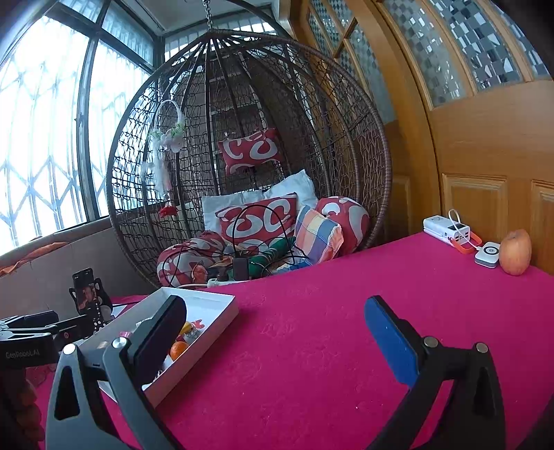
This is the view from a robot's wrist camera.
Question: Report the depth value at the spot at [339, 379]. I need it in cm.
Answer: 20.7 centimeters

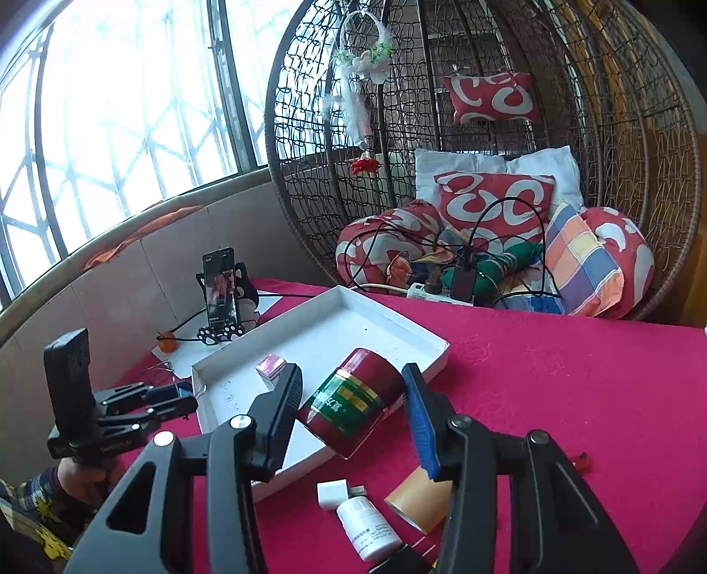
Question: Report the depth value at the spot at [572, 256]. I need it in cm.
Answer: 39.2 centimeters

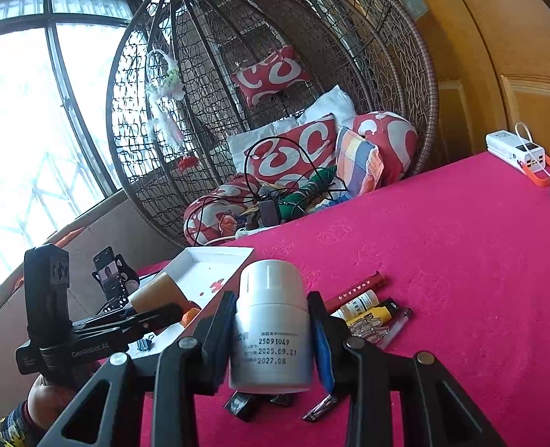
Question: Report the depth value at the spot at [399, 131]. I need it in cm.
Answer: 42.6 centimeters

